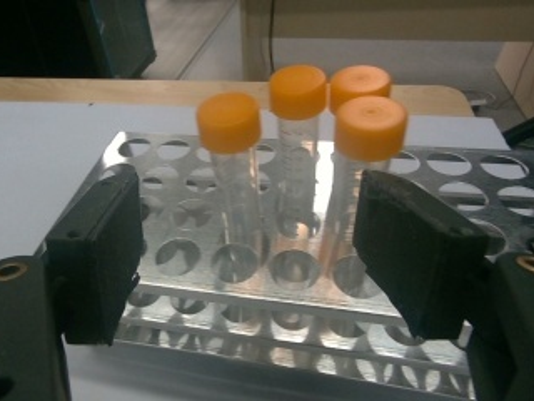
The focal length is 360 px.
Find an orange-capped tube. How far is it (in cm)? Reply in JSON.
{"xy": [357, 81], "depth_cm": 12.7}
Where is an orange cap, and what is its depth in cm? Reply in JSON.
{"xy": [297, 81], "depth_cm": 12.9}
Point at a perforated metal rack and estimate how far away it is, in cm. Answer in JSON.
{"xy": [289, 308], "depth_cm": 13.1}
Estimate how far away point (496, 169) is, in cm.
18.0
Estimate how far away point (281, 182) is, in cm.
17.0
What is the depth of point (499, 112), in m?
1.512
